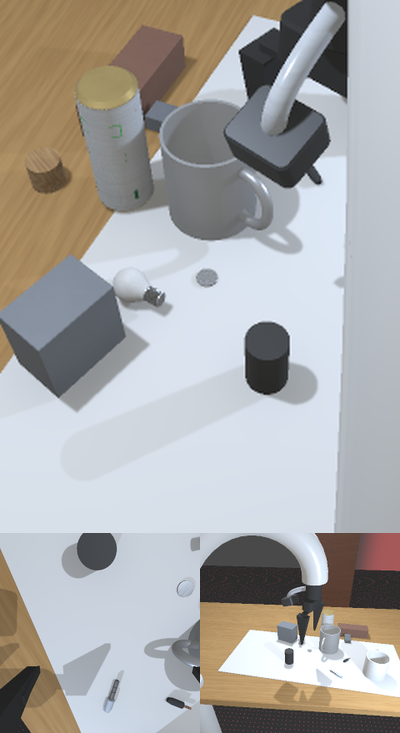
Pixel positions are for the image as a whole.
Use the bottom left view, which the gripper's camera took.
Given the plug near (111, 698) and the cylinder near (96, 549), return the one farther from the camera.
Answer: The plug is farther.
Which sits in front relative to the camera, the point at (167, 722) or the coin near (185, 588)?
Answer: The nearer one is the coin near (185, 588).
closer one? the point at (138, 708) / the point at (109, 560)
Answer: That would be the point at (109, 560).
Work out how far the point at (163, 712) is from the camera's viewpoint. In inches, please.
Answer: Looks like 11.6 inches.
how far apart the plug near (111, 698) and the coin near (185, 588)
In inches, please.
Answer: Close to 6.5 inches.
Need depth of the point at (107, 634) from the camera. In inches, please.
Answer: Roughly 10.1 inches.
